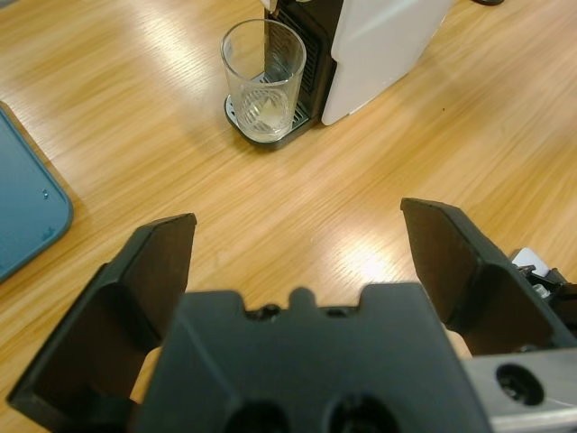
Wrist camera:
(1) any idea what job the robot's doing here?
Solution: It looks like a drink-making or glass-handling task at a dispensing machine, though the gripper isn't holding anything yet.
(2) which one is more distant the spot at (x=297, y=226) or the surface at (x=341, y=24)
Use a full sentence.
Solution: As for the spot at (x=297, y=226) and the surface at (x=341, y=24), the farther away is the spot at (x=297, y=226).
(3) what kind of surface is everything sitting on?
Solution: It's a light wood-grain tabletop.
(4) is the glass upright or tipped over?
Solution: The glass is standing upright.
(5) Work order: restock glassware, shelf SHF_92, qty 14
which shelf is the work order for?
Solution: The work order is for shelf SHF_92.
